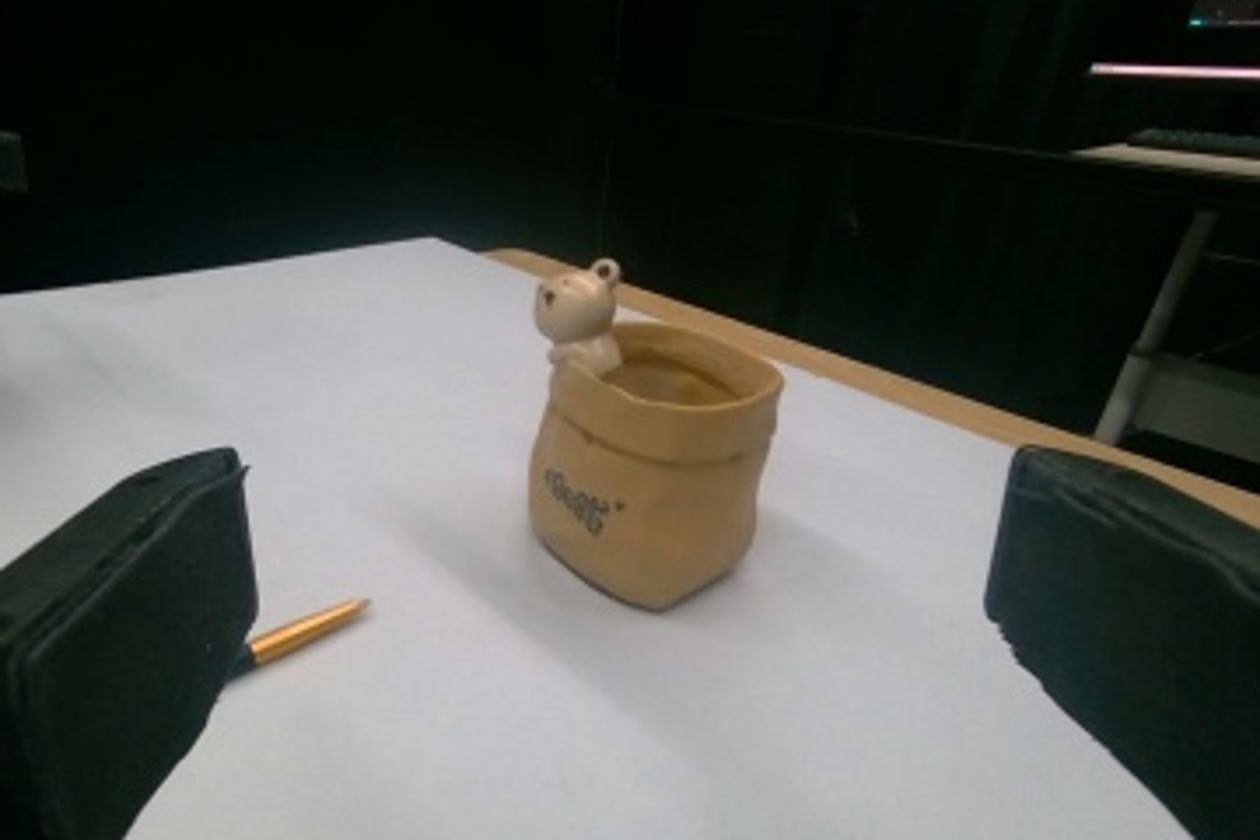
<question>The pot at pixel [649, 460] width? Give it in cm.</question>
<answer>Best guess: 7.6 cm.</answer>
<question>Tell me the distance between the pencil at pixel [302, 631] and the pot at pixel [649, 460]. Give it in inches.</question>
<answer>Approximately 4.6 in.</answer>
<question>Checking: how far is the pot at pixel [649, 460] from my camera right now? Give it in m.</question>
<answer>0.233 m, roughly.</answer>
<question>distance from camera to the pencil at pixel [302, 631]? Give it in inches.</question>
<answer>It's roughly 9.1 in from the lens.</answer>
